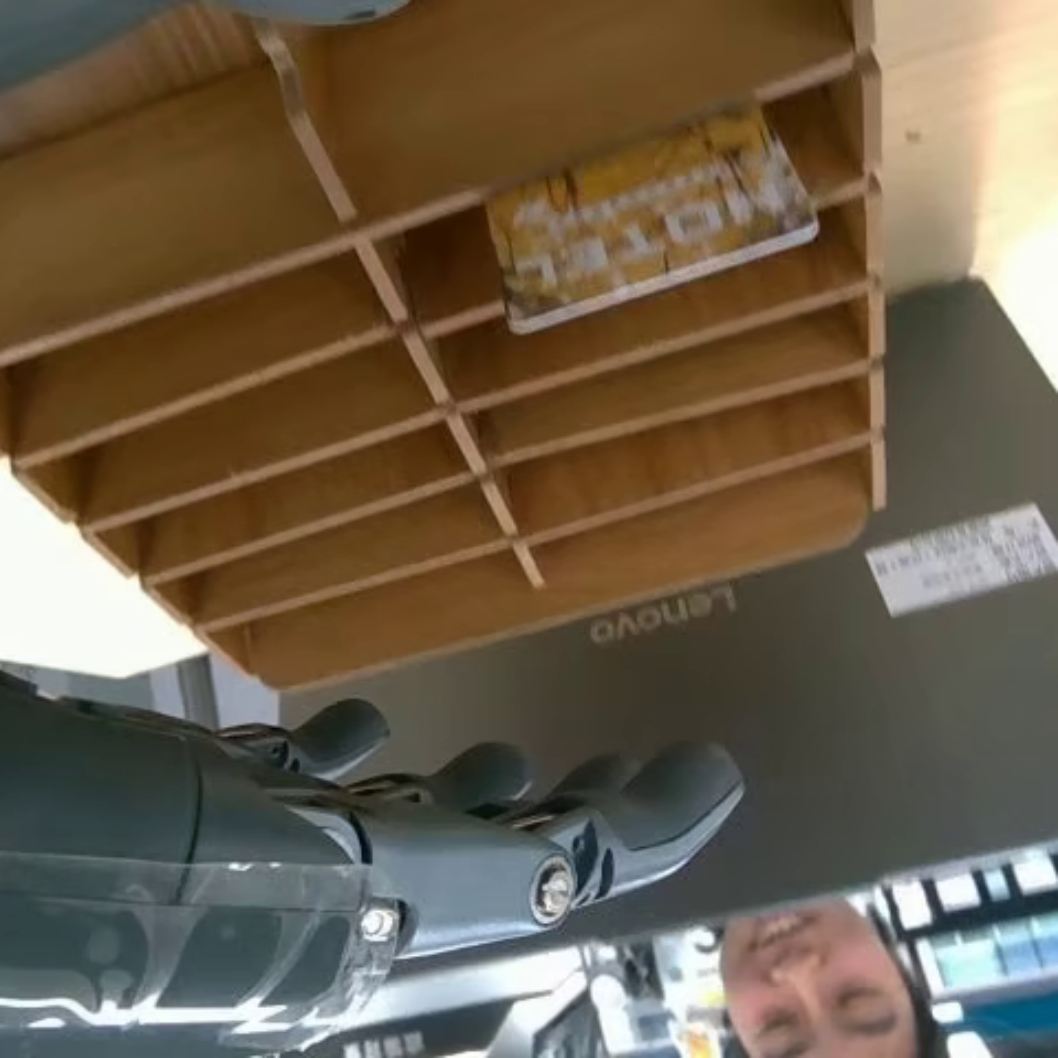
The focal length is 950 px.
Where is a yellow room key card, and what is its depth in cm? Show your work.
Pixel: (679, 208)
Opposite edges: (502, 265), (792, 168)
Apparent size = √((792 − 502)² + (265 − 168)²) = 306 px
Real size ≈ 5.1 cm
Depth = focal length × real size ÷ apparent size = 950 × 5.1 ÷ 306 = 15.8 cm
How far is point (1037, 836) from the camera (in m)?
0.293
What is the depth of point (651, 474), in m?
0.252
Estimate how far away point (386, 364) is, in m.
0.226
